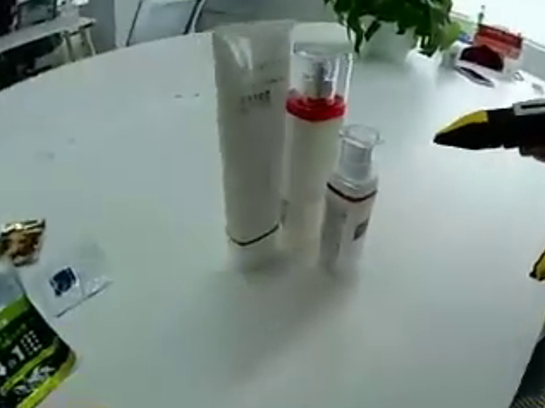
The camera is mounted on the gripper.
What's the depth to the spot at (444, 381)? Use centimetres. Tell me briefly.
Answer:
The camera is 21.2cm from the spot at (444, 381).
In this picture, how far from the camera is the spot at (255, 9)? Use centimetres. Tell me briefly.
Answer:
That's 301.7cm.
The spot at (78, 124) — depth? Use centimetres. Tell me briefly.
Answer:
It's about 53.2cm away.
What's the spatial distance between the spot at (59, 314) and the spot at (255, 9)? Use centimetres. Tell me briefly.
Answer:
334.6cm
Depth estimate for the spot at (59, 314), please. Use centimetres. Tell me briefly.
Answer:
24.8cm or so.
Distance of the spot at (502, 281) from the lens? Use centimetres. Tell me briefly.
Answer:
It's 29.0cm away.
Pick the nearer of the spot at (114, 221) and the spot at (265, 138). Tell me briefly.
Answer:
The spot at (265, 138) is nearer.
